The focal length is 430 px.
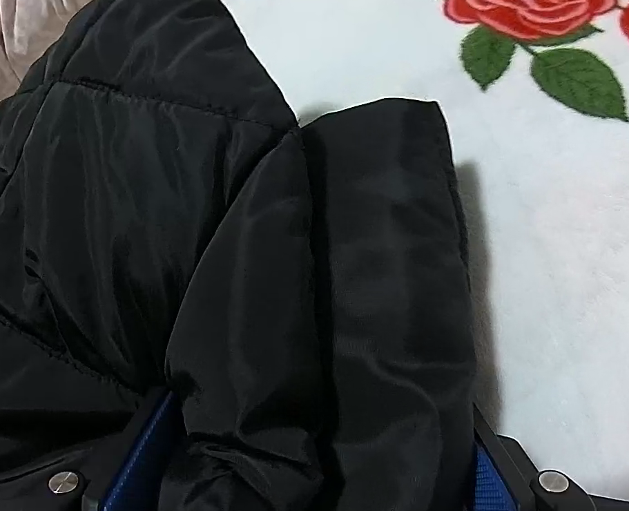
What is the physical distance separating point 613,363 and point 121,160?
0.480 feet

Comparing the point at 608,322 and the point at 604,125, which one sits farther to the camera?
the point at 604,125

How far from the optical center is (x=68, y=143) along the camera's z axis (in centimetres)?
12.1

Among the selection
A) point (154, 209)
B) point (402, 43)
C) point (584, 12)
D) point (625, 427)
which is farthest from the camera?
point (402, 43)

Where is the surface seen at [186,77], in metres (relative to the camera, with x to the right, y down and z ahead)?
(-0.038, -0.054, 0.116)

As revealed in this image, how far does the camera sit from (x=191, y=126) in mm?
111

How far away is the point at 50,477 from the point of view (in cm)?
6.5

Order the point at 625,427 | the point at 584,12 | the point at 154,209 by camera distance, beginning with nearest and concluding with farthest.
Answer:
the point at 625,427 → the point at 154,209 → the point at 584,12

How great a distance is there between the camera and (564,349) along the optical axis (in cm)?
9.4

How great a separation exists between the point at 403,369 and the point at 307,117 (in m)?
0.14

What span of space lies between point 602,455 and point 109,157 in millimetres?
158

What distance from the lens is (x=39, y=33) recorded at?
350 mm

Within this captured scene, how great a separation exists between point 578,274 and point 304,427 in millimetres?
83

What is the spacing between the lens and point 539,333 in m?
0.10

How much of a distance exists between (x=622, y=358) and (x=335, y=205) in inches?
3.37

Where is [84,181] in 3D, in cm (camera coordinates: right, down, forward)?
(-7.2, -2.4, 11.9)

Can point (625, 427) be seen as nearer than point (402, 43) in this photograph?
Yes

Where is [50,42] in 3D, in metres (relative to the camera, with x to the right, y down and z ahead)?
(-0.291, -0.245, 0.364)

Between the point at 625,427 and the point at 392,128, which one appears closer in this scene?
the point at 625,427

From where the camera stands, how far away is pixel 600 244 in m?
0.10

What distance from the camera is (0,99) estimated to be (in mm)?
397

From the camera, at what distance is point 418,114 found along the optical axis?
11.8 centimetres

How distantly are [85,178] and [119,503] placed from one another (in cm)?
9.6
